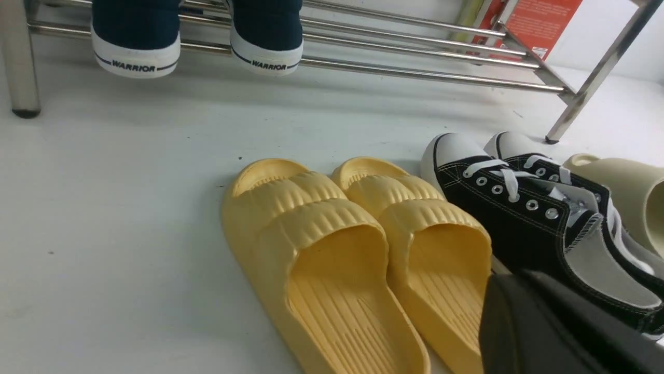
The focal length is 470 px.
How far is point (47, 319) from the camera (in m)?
0.296
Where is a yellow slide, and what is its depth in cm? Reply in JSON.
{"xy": [307, 242], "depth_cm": 32.4}
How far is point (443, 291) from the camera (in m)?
0.380
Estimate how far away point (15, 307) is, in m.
0.296
